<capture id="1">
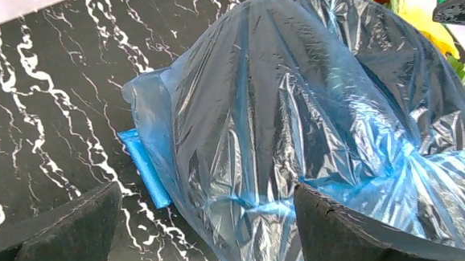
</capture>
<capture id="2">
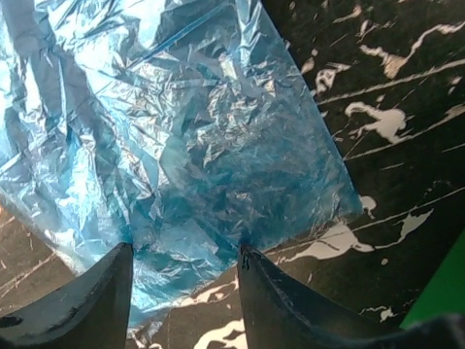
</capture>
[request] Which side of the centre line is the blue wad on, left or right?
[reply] Left.
